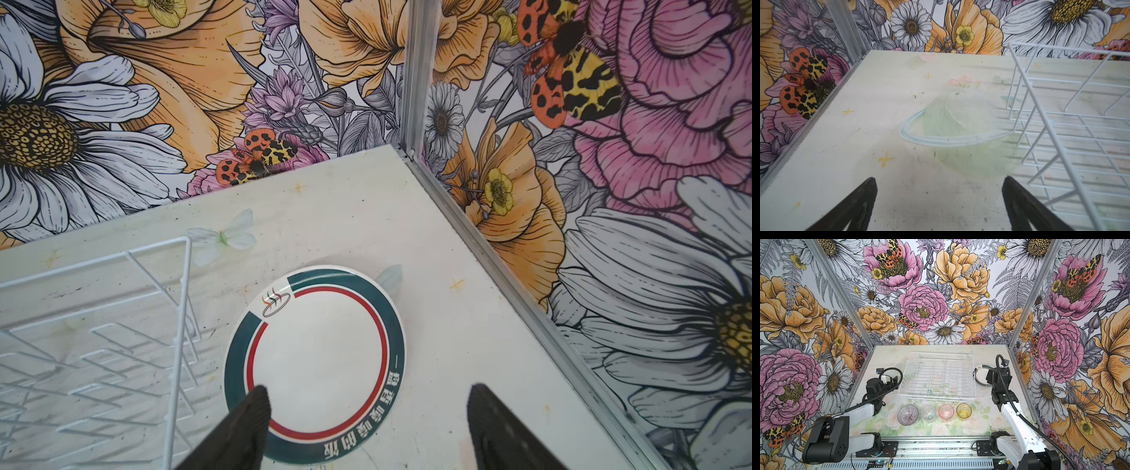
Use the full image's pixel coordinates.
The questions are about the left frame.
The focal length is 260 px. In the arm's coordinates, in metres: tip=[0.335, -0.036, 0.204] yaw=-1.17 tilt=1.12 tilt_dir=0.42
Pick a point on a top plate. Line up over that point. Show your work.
Top plate: pixel (318, 357)
Where the gripper would land: (373, 436)
Offset right in the image ≈ -0.059 m
Offset up in the image ≈ 0.068 m
Image right, in the arm's axes = (cos(yaw), sin(yaw)) = (cos(-1.17), sin(-1.17)) = (0.390, -0.921)
Image up, in the arm's axes = (-sin(yaw), cos(yaw)) = (0.921, 0.390)
Move = offset right · image right + offset up · image up = -0.059 · (0.390, -0.921) + 0.068 · (0.921, 0.390) = (0.040, 0.081) m
Target = tip + move = (0.335, -0.036) + (0.040, 0.081) = (0.375, 0.045) m
Distance to move = √(0.040² + 0.081²) = 0.090 m
Lined up to begin with (within 0.02 m)? 0.090 ≥ 0.02, so no
